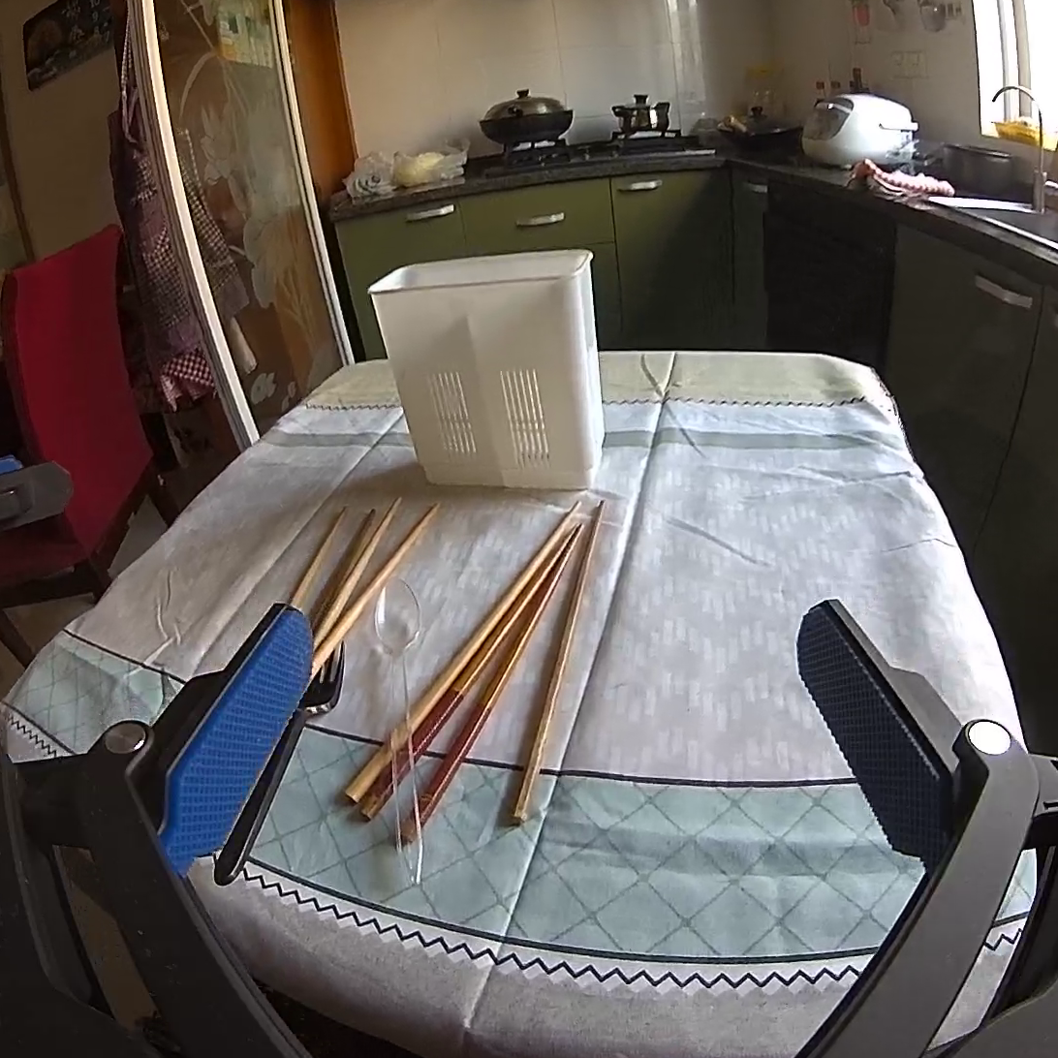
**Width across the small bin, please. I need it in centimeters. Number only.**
14.0

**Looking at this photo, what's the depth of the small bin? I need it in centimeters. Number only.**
37.2

